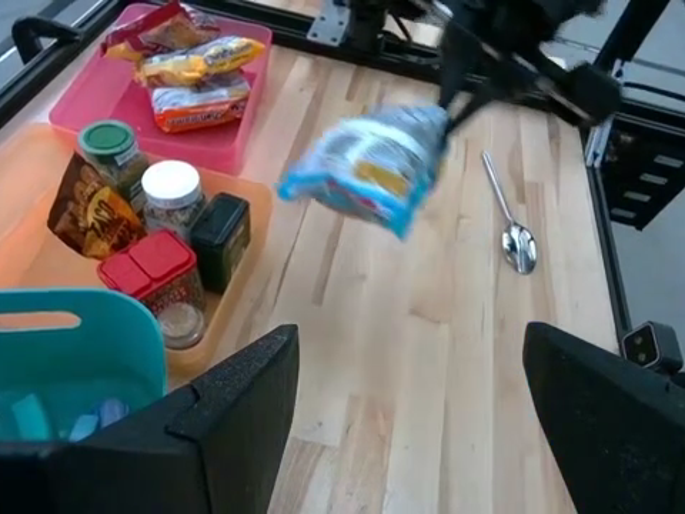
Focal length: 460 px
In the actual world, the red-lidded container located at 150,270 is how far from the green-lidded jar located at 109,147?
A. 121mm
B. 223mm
A.
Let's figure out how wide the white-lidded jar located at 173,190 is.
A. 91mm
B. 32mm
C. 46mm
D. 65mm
C.
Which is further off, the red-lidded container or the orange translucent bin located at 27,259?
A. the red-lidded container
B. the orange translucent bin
B.
